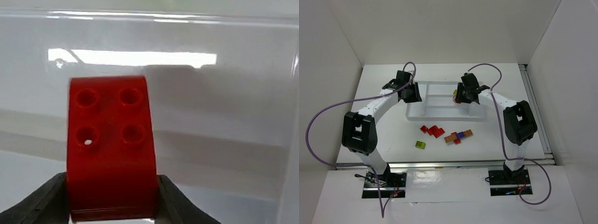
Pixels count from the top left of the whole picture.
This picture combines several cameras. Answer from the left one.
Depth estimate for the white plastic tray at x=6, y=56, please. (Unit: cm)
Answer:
22.9 centimetres
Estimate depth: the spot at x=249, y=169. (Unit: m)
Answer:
0.197 metres
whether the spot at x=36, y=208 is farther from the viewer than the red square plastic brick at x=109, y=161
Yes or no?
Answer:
no
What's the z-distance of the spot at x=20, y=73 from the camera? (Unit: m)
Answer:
0.228 metres
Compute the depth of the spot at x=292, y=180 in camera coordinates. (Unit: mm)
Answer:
192 millimetres
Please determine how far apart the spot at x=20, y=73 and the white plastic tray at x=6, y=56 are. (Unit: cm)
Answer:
1.4 centimetres
